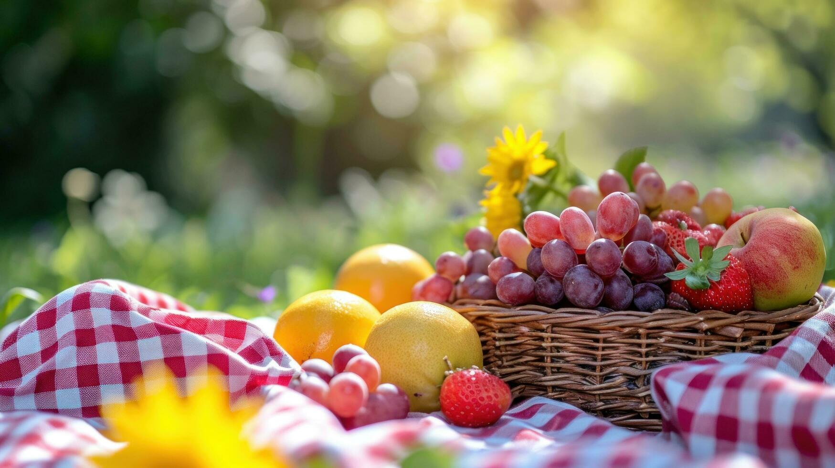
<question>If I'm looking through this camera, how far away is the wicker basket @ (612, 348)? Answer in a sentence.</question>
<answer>The estimated depth of the wicker basket @ (612, 348) from the camera is 60.4 centimetres.</answer>
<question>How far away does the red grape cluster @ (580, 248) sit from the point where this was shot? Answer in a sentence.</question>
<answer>The z-distance from the camera to the red grape cluster @ (580, 248) is 62.4 centimetres.</answer>
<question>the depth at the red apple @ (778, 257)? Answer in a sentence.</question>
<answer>The red apple @ (778, 257) is at a depth of 61.0 centimetres.</answer>
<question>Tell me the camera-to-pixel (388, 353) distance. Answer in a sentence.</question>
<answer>The range from the camera to pixel (388, 353) is 61.7 centimetres.</answer>
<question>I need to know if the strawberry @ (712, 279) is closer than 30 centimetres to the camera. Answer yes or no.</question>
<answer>No.</answer>
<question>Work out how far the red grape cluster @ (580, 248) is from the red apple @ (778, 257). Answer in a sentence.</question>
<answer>The segment joining the red grape cluster @ (580, 248) and the red apple @ (778, 257) has a length of 13.5 centimetres.</answer>
